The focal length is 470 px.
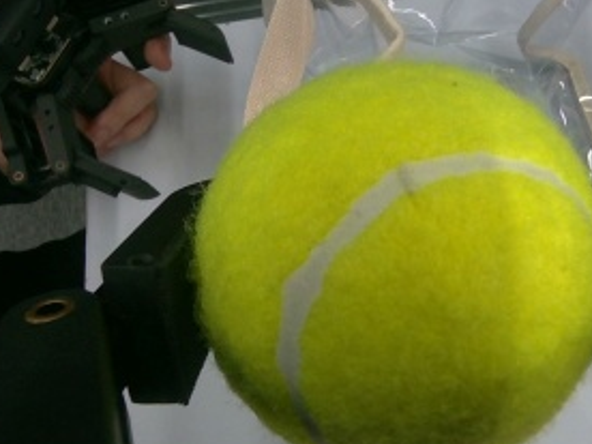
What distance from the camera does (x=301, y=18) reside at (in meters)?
0.21

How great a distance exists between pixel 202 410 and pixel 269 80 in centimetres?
22.7

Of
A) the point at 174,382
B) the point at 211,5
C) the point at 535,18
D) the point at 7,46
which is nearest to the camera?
the point at 174,382

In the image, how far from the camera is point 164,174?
1.249 ft

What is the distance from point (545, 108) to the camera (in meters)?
0.34

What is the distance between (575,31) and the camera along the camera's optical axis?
355 mm

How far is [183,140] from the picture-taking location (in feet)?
1.26

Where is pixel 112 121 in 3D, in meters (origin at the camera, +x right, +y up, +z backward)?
(-0.125, 0.070, -0.338)

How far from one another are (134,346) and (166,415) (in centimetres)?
28.0

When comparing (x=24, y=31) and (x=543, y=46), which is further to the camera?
(x=543, y=46)

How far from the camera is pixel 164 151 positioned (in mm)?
385

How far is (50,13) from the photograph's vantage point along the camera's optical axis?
0.908 ft

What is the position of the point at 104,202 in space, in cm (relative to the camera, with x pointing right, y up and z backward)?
(-15.0, 1.5, -38.8)

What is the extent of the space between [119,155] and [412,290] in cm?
37.4

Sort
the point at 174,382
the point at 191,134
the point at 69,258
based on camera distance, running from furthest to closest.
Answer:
the point at 69,258
the point at 191,134
the point at 174,382

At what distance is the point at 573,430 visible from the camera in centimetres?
27.6

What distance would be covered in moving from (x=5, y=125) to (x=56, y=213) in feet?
3.27

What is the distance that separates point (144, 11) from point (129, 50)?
30 millimetres

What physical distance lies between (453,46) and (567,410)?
10.68 inches

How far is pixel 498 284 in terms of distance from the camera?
0.186ft

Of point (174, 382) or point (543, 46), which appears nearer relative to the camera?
point (174, 382)

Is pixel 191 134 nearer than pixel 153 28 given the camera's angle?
No

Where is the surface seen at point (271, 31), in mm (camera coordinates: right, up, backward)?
(-10, 84, -207)
